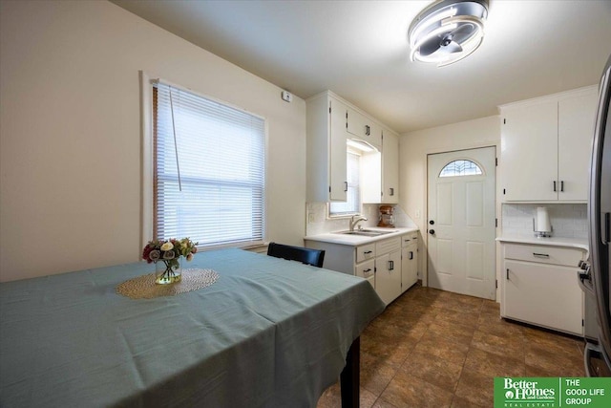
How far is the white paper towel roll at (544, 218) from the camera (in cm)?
260.7
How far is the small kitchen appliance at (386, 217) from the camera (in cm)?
393.0
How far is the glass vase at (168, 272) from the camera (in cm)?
112.9
